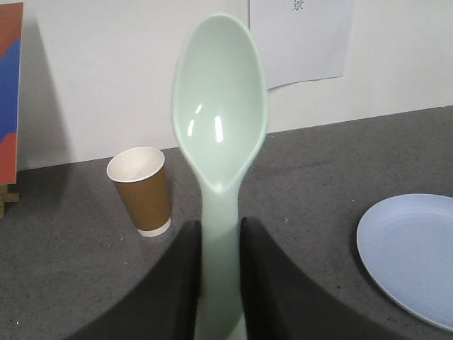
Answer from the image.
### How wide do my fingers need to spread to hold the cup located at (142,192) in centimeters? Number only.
7.8

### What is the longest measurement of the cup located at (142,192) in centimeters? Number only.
14.5

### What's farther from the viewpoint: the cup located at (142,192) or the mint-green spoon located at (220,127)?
cup

